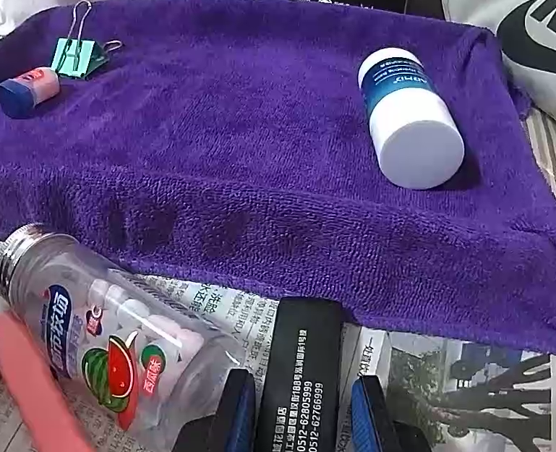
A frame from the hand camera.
The real-world distance between the spot at pixel (233, 16) and the spot at pixel (392, 1) is approximately 5.2 in.
The camera is separated from the spot at pixel (59, 246) by 4.8 in.
Depth comparison of the spot at pixel (418, 354) and the spot at pixel (392, 1): the farther is the spot at pixel (392, 1).
The distance from the camera to the spot at pixel (199, 425) is 3.6 in.
